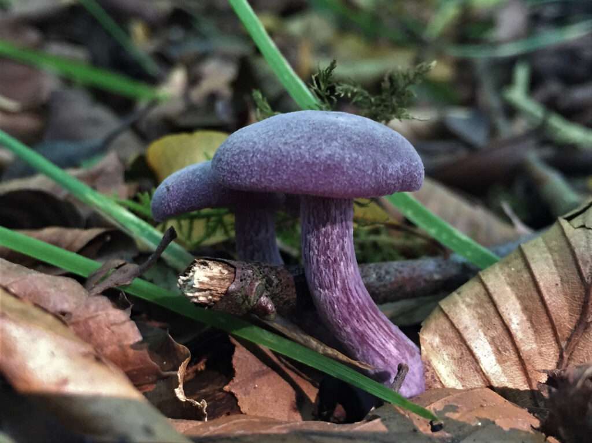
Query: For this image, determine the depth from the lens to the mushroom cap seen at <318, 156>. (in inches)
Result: 5.1 in
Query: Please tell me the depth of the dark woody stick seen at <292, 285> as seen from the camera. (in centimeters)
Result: 15.1 cm
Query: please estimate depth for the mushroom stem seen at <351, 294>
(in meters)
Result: 0.150 m
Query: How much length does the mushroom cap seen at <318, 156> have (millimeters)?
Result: 32 mm
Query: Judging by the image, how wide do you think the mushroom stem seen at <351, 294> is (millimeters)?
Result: 9 mm
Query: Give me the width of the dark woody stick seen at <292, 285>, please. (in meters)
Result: 0.007 m
